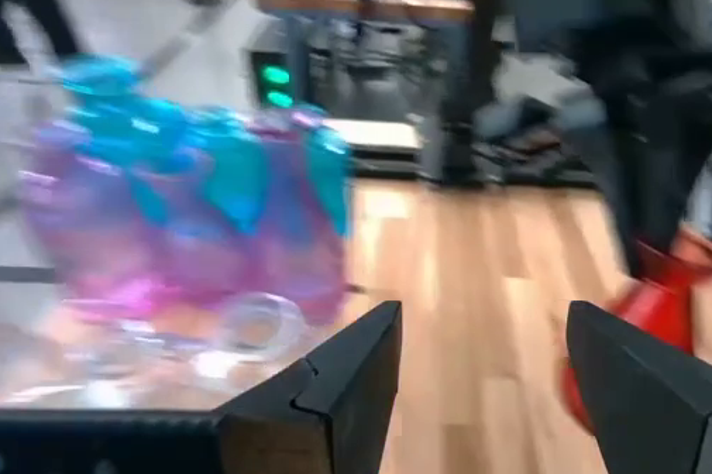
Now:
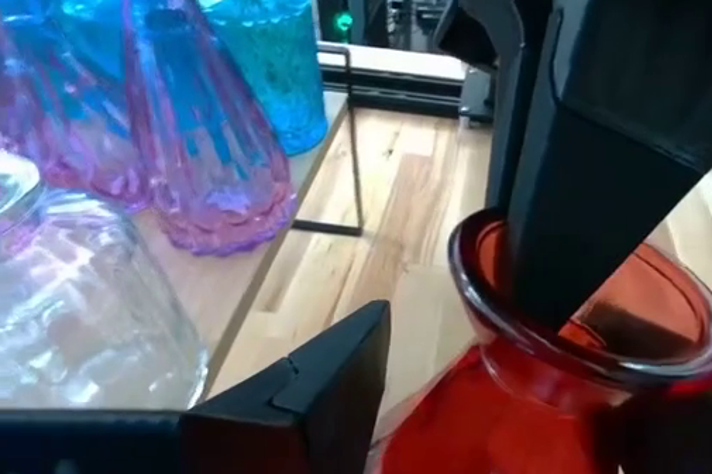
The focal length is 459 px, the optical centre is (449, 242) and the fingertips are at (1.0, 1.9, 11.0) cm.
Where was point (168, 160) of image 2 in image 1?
[277, 266]
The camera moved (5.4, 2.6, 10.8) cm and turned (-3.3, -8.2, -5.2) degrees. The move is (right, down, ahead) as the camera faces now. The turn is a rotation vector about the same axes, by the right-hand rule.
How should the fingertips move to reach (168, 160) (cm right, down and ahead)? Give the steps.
Match in image 1: (277, 266)
Lens distortion: small
Corrected for the turn = (277, 266) rotated by (3.3, 8.2, 5.2) degrees = (348, 227)
Shift in x = 348 − 168 = 180 px
Pixels from centre = 348 − 449 = -101 px
Depth = (focal length × move right − pixels from centre × move ahead) ÷ shift = (459 × 5.4 − (-101) × 10.8) ÷ 180 = (2478.6 − (-1090.8)) ÷ 180 = 3569.4 ÷ 180 = 19.8 cm
Right of the camera ≈ -12.3 cm
Down from the camera ≈ -3.6 cm
From the fingertips = (right, down, depth) − fingertips = (-12.3, -3.6, 19.8) − (1.0, 1.9, 11.0) = (-13.3, -5.5, 8.8) cm
Between the fingers? no
